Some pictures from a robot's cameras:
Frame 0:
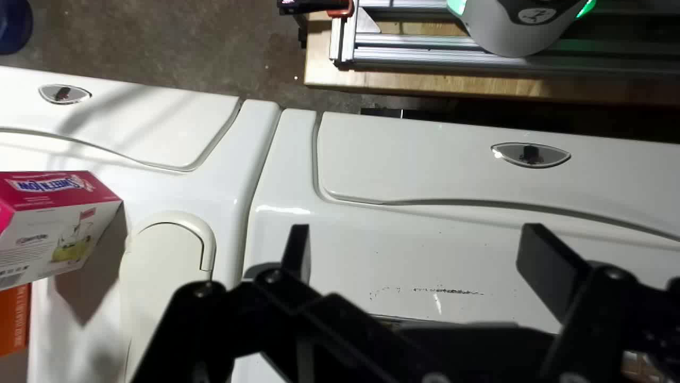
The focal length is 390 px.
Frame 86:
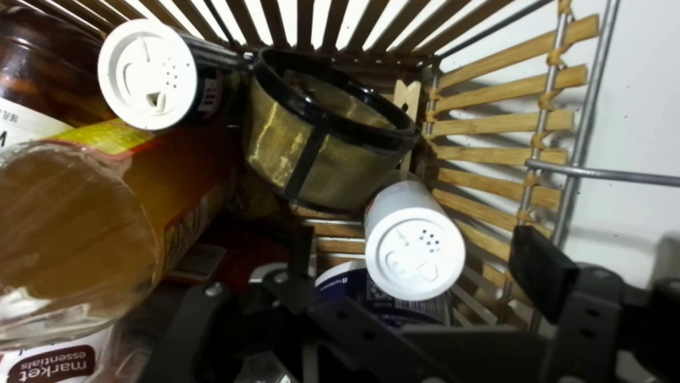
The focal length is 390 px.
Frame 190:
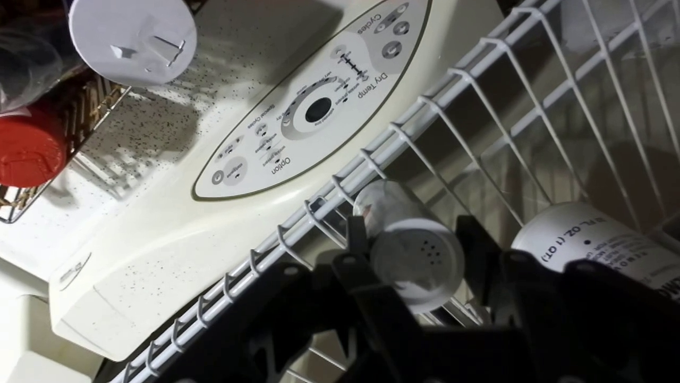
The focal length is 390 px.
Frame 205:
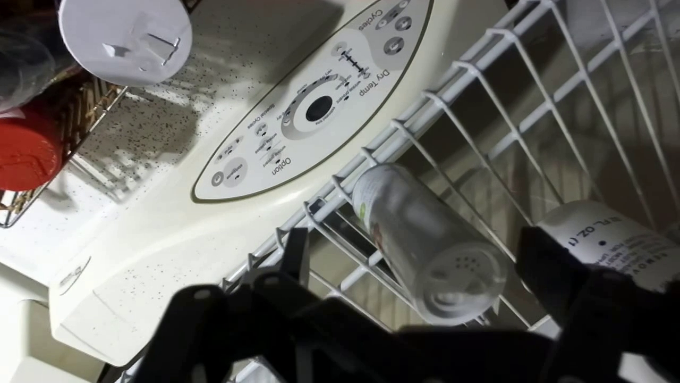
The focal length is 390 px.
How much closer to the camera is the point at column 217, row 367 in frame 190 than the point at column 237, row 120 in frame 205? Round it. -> 39 centimeters
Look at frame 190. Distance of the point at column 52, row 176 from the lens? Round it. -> 36 centimeters
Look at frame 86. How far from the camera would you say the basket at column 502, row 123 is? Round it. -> 19 centimeters
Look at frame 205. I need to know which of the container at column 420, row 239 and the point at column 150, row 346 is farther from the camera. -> The container at column 420, row 239
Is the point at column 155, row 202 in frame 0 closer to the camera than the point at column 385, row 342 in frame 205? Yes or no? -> No
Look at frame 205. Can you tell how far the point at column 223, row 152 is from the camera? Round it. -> 46 centimeters
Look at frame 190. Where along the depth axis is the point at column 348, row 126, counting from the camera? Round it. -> 40 centimeters
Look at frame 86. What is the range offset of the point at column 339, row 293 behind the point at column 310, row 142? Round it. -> 3 centimeters
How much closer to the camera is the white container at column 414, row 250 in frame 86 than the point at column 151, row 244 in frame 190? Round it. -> 30 centimeters
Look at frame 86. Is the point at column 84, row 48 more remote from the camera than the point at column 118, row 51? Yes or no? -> Yes
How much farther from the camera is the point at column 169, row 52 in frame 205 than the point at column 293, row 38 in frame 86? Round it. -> 8 centimeters
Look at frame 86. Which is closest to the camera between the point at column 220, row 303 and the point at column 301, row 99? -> The point at column 220, row 303
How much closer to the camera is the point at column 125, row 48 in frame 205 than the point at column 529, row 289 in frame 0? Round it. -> 17 centimeters
